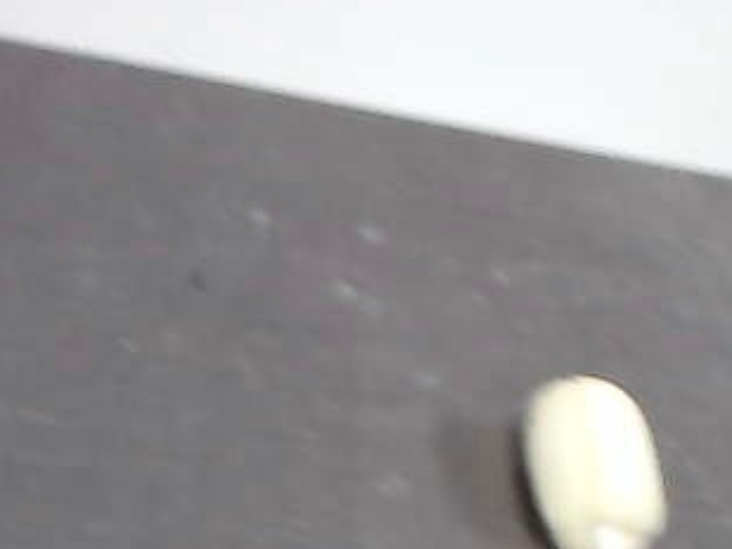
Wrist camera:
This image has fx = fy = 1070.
larger camera distance the point at (240, 176) or the brush near (595, 488) = the point at (240, 176)
3D distance between the brush near (595, 488) and the point at (278, 65) = 0.458 m
point-to-point distance the point at (337, 502)–the point at (707, 358) = 0.265 m
the point at (337, 502) range from camera = 0.432 m
